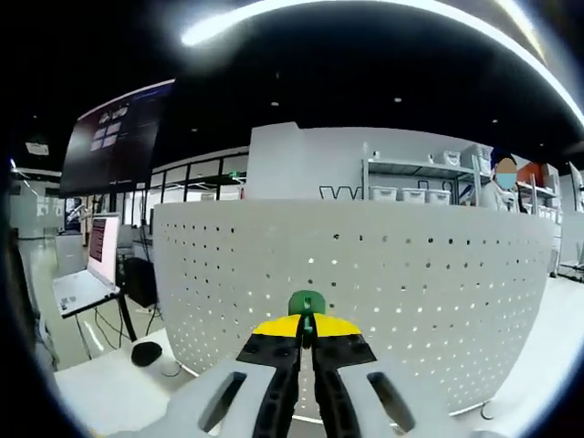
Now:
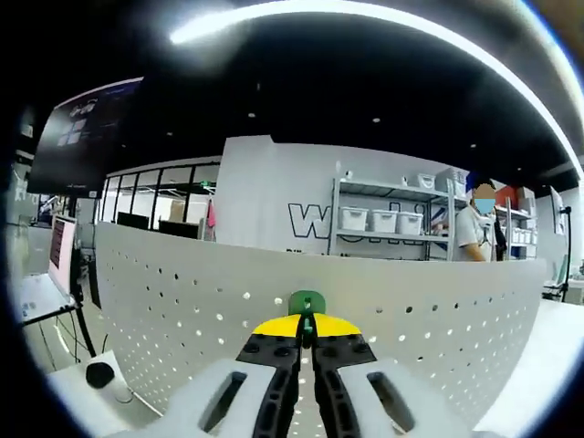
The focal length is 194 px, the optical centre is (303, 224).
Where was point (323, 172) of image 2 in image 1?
[351, 154]
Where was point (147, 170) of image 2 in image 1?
[175, 166]
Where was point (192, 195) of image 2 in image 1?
[222, 187]
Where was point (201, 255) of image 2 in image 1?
[273, 210]
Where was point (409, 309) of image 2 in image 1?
[430, 240]
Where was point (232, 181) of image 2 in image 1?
[261, 169]
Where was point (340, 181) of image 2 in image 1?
[368, 161]
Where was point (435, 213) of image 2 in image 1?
[463, 191]
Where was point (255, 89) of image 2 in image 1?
[275, 79]
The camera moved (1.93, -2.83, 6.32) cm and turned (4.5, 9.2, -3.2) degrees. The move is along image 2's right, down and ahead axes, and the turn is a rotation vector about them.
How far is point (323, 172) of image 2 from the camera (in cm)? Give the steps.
Same point in image 1: (351, 154)
Lens distortion: small
Corrected for the turn = (351, 154) rotated by (-4.5, -9.2, 3.2) degrees = (321, 174)
Shift in x = 321 - 323 = -2 px, too small to triangulate
Depth ≈ 267.7 cm
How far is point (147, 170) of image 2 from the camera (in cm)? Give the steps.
Same point in image 1: (175, 166)
Lens distortion: too large to triangulate
Depth ≈ 354.0 cm
